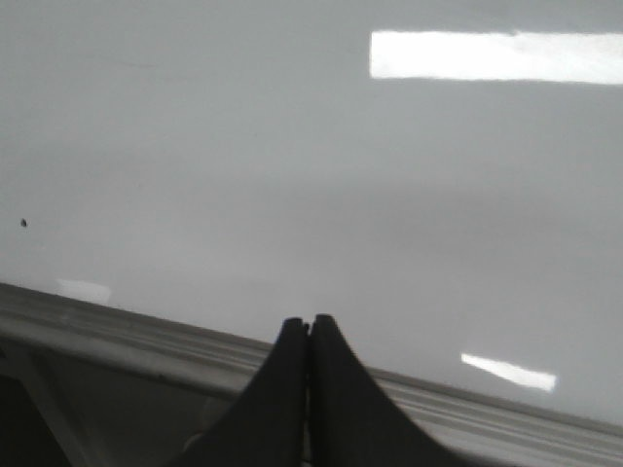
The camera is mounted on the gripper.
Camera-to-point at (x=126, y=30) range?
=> 19.6 centimetres.
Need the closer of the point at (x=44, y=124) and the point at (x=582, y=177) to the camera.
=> The point at (x=582, y=177).
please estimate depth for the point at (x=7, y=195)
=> 19.8 centimetres.
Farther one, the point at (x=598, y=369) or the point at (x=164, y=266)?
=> The point at (x=164, y=266).
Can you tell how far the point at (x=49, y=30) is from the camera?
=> 20.4 centimetres.
